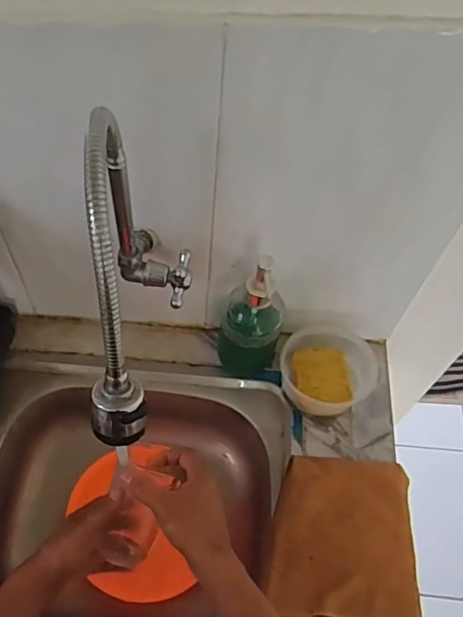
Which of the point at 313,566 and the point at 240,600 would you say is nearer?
the point at 240,600

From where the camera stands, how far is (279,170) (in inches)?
21.38

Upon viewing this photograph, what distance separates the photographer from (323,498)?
61.3 centimetres

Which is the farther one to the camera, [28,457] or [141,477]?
[28,457]

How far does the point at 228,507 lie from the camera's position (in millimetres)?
699

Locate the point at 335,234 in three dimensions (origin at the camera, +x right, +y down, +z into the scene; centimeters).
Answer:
(10.5, -7.3, 60.0)

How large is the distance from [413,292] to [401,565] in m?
0.323

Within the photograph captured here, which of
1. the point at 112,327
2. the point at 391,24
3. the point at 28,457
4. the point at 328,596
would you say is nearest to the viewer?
the point at 112,327

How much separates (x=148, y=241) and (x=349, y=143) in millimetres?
231

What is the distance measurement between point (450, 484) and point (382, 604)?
1.111 m

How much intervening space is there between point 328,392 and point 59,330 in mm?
384

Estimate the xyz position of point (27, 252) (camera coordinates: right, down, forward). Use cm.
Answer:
(-26.0, -6.9, 64.9)

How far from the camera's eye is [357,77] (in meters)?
0.476

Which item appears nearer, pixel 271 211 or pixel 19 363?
pixel 271 211

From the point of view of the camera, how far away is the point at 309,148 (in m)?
0.524

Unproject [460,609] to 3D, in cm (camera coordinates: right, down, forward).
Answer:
(61.7, 82.0, 139.3)

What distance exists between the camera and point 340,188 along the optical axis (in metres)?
0.553

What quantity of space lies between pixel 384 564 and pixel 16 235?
579 millimetres

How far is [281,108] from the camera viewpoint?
495 millimetres

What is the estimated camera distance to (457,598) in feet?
4.598

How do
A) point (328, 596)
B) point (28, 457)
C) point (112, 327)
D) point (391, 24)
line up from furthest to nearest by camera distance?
point (28, 457) > point (328, 596) > point (391, 24) > point (112, 327)

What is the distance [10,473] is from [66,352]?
0.187 metres

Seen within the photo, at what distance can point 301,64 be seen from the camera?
46.7cm
